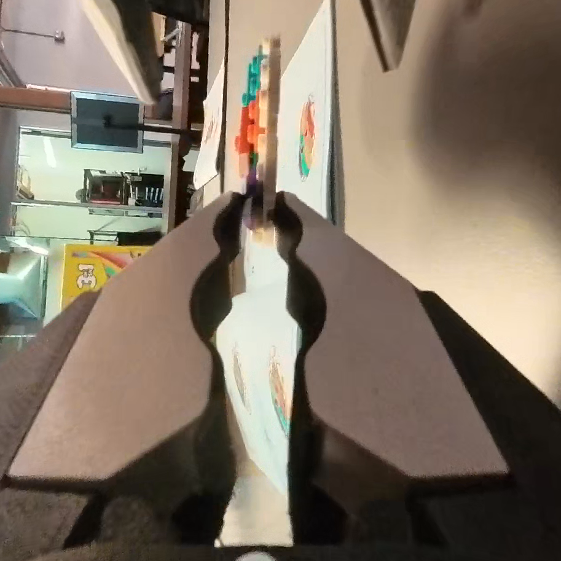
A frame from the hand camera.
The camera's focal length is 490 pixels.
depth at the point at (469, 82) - 5.1 in
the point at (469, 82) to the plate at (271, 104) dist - 2.1 in
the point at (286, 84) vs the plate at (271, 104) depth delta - 6.6 in
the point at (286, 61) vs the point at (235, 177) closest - the point at (286, 61)
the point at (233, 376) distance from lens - 12.8 in
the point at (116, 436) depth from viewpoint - 2.7 in
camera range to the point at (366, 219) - 7.3 in
